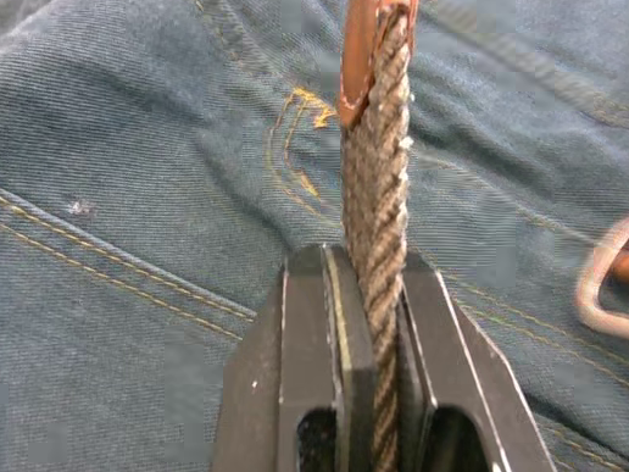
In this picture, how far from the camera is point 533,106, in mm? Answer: Approximately 173 mm.
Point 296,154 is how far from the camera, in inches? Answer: Around 6.2 in.
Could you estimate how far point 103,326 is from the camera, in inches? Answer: Around 5.3 in.
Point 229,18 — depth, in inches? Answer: Looks like 6.6 in.
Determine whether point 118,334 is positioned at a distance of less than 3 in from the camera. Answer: No
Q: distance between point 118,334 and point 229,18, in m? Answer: Just about 0.111 m.
